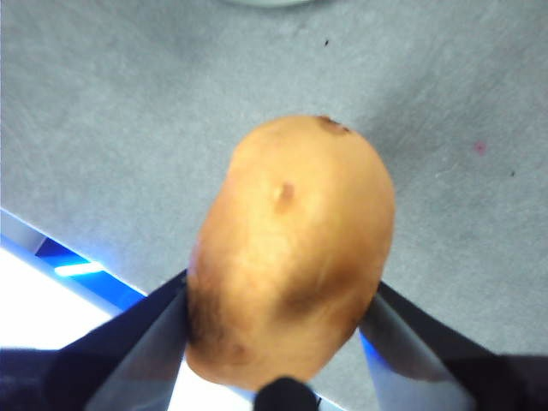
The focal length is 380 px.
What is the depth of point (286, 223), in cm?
8.3
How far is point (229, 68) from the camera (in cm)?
32.1
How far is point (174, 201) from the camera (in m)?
0.32
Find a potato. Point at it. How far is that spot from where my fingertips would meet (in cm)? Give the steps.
Where the fingertips would meet: pixel (280, 278), depth: about 13.4 cm
Potato: pixel (289, 253), depth: about 8.3 cm
Forward = object depth - fingertip depth = 8.3 - 13.4 = -5.1 cm
Right of the fingertips: about 0.2 cm
Down from the fingertips: about -1.5 cm
Total distance = sqrt(forward^2 + right^2 + down^2) = sqrt((-5.1)^2 + 0.2^2 + (-1.5)^2) = 5.3 cm
